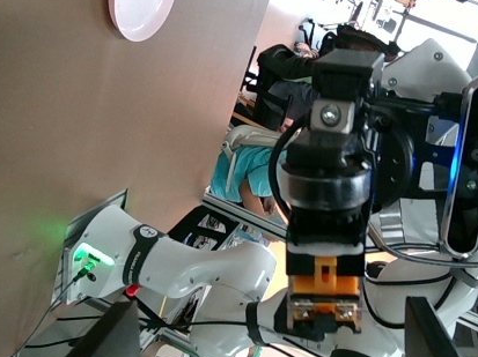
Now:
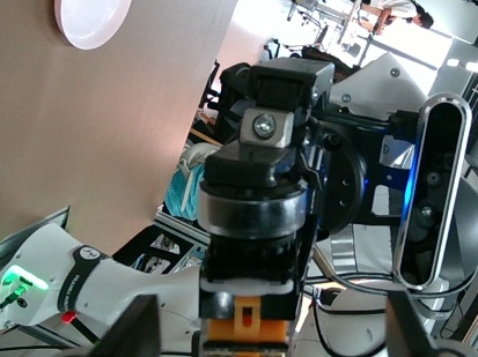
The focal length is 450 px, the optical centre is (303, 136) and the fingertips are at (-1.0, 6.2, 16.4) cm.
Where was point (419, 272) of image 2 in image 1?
[465, 240]
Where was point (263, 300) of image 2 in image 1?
[339, 260]
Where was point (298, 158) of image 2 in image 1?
[358, 142]
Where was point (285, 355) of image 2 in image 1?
[356, 305]
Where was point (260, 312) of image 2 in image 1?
[336, 270]
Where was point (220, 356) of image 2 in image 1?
[303, 306]
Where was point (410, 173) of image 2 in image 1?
[455, 151]
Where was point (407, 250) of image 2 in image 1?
[454, 221]
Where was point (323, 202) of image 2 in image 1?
[376, 179]
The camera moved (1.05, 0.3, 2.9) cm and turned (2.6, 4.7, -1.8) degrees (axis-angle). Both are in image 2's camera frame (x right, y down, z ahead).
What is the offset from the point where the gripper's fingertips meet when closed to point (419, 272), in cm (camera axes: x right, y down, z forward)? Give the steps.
In image 1: (465, 240)
Lens distortion: small
Without the rotation = (465, 240) rotated by (-2.6, -4.7, 1.8) degrees = (422, 263)
Disparity in y = 263 - 272 = -9 px, too small to triangulate
Depth ≈ 28.0 cm
Right of the camera = (x - centre x) * depth / focal length = (419 - 303) * 28.0 / 450 = 7.2 cm
Down from the camera = (y - centre y) * depth / focal length = (272 - 136) * 28.0 / 450 = 8.5 cm
Offset = (right, down, depth) - fingertips = (7.2, 8.5, 28.0) - (-1.0, 6.2, 16.4) = (8.2, 2.3, 11.6) cm
Between the fingers? no
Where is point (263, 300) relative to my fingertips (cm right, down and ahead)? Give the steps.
In image 1: (339, 260)
Lens distortion: small
Without the rotation = (339, 260) rotated by (-2.6, -4.7, 1.8) degrees = (298, 282)
Disparity in x = 298 - 263 = 35 px
Pixels from centre = 298 - 303 = -5 px
Depth = (focal length * move right - pixels from centre * move ahead) / disparity = (450 * 1.05 - (-5) * 2.9) / 35 = (472.5 - (-14.5)) / 35 = 487 / 35 = 13.9 cm
Right of the camera = (x - centre x) * depth / focal length = (263 - 303) * 13.9 / 450 = -1.2 cm
Down from the camera = (y - centre y) * depth / focal length = (300 - 136) * 13.9 / 450 = 5.1 cm
Offset = (right, down, depth) - fingertips = (-1.2, 5.1, 13.9) - (-1.0, 6.2, 16.4) = (-0.2, -1.1, -2.5) cm
Between the fingers? maybe
